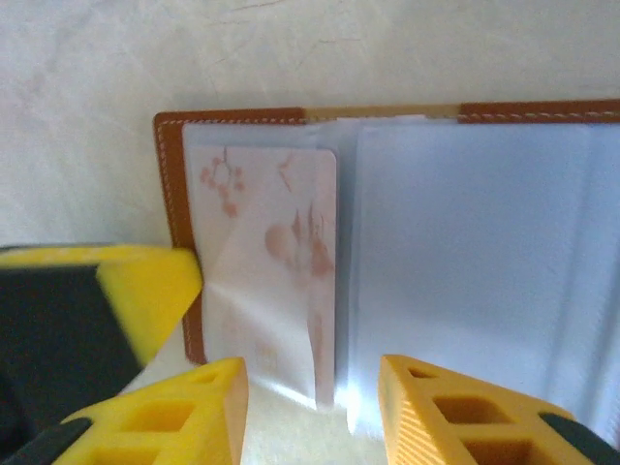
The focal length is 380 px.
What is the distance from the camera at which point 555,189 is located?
8.9 cm

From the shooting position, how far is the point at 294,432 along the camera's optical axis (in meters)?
0.155

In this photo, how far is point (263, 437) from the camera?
16.3cm

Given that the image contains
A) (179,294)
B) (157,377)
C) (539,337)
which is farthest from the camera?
(157,377)

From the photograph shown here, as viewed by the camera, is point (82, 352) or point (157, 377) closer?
point (82, 352)

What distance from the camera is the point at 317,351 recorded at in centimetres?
12.8

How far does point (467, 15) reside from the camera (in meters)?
0.097

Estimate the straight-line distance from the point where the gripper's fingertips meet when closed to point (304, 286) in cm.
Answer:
3.6

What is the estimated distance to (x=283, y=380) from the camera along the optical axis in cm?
13.7

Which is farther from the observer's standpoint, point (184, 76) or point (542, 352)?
point (184, 76)

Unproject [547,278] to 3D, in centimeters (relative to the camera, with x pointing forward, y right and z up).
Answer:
(9.5, 6.1, -1.1)

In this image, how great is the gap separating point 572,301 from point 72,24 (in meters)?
0.199

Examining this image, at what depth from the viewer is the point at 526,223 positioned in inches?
3.68

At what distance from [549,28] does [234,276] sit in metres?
0.114

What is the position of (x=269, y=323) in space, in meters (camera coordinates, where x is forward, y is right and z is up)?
(0.133, -0.013, -0.031)

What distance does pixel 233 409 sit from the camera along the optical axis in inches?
3.15

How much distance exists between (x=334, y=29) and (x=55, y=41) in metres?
0.125

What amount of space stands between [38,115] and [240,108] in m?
0.111

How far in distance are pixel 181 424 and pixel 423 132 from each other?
0.089 m

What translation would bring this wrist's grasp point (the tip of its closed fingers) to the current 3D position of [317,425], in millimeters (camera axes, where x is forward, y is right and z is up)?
(56, 3, -40)

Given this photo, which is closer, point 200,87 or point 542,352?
point 542,352

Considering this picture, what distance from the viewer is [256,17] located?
12.0cm

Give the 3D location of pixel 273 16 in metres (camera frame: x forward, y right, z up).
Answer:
(0.118, -0.010, 0.068)

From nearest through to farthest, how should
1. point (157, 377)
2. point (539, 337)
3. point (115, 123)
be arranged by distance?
1. point (539, 337)
2. point (115, 123)
3. point (157, 377)

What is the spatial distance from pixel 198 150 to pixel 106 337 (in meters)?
0.065

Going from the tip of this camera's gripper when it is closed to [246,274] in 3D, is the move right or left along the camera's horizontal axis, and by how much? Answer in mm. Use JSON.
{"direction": "left", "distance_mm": 22}

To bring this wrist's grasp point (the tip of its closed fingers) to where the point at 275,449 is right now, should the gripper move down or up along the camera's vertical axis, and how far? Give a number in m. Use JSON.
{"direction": "down", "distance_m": 0.057}
